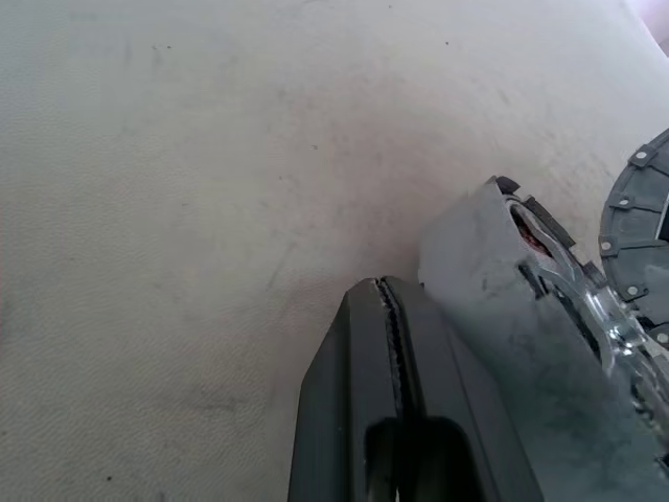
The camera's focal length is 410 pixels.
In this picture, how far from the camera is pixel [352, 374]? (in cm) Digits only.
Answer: 6.1
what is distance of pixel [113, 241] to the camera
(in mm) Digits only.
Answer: 92
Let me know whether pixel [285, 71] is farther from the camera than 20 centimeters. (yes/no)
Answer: no
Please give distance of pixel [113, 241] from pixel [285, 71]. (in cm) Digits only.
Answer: 8.6
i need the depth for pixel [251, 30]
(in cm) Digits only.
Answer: 14.4
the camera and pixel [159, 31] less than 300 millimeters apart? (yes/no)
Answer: yes
